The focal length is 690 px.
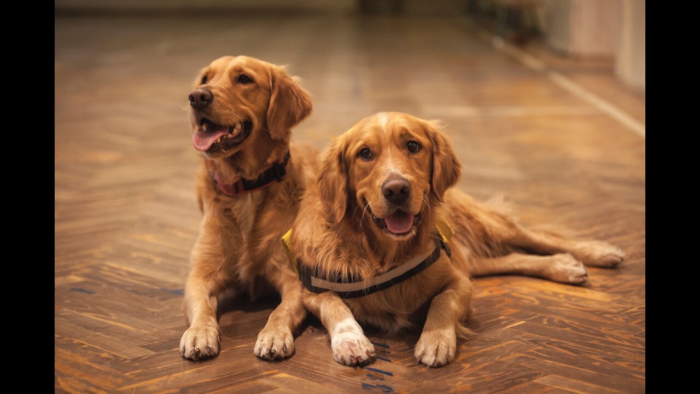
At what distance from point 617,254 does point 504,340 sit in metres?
1.10

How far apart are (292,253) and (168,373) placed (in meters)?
0.72

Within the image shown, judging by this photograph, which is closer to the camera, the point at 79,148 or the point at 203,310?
the point at 203,310

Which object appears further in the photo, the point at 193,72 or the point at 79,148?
the point at 193,72

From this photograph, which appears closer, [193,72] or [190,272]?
[190,272]

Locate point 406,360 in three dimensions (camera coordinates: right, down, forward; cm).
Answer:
(21, 62, 258)

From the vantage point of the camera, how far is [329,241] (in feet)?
9.21

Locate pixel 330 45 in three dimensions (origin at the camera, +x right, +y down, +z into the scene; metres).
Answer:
(-0.38, -2.85, 12.98)

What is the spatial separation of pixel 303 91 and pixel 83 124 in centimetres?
449

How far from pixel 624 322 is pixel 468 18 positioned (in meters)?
16.5

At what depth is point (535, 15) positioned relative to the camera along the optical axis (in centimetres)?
1315

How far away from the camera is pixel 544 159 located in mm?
5555

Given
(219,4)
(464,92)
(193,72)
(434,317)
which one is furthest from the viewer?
(219,4)

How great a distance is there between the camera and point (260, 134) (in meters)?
3.12

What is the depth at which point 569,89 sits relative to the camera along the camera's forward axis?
328 inches

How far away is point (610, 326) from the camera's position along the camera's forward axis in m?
2.86

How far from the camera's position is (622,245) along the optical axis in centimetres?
376

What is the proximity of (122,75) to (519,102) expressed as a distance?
18.1 feet

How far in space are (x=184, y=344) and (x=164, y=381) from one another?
0.20 metres

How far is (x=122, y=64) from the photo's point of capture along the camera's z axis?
10594mm

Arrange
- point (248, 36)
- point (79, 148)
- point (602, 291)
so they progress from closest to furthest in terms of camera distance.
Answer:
point (602, 291) < point (79, 148) < point (248, 36)

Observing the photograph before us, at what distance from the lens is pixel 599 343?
271 cm

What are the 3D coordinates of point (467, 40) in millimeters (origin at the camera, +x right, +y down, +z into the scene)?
(2320, -3099, 13602)
